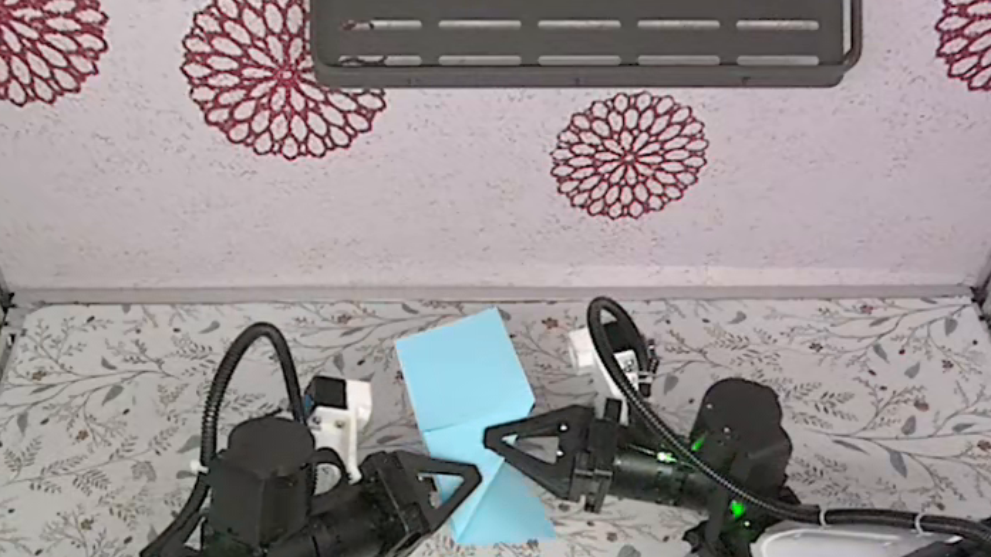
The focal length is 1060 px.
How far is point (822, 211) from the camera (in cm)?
120.8
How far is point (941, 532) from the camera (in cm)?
59.5
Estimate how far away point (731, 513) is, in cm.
77.7
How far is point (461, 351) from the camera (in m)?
0.898
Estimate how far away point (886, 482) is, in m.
1.072
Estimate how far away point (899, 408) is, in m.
1.141
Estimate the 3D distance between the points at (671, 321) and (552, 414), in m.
0.447
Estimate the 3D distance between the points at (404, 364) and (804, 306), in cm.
58.0
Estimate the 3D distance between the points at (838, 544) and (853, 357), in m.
0.585
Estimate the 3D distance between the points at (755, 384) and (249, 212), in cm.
65.5
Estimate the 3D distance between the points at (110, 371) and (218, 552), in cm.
55.3
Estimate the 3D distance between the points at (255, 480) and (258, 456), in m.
0.022
